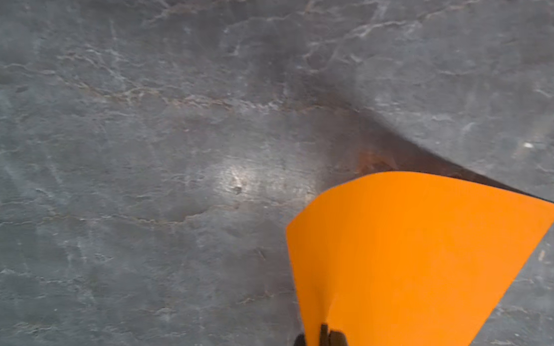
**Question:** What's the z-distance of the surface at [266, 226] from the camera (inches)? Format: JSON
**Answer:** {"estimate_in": 6.9}

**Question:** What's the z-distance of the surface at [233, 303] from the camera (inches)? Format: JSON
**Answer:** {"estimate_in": 7.9}

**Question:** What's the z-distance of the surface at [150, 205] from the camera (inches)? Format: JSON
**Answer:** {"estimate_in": 6.9}

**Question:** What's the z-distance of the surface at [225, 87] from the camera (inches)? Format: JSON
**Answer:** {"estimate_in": 5.8}

